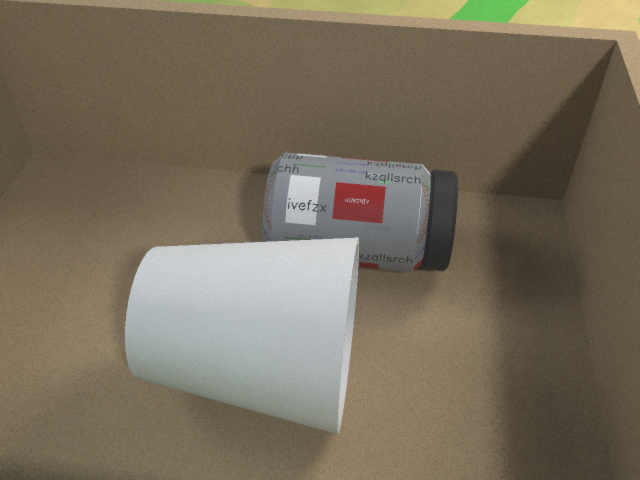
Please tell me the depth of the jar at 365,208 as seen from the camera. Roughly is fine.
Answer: 37 cm
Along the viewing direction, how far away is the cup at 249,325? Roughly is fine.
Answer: 28 cm
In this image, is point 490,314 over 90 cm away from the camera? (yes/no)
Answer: No
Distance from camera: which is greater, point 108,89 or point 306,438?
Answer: Point 108,89
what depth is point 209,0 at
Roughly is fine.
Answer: 67 cm
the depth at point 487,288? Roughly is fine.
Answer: 40 cm
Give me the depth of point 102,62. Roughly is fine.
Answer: 43 cm
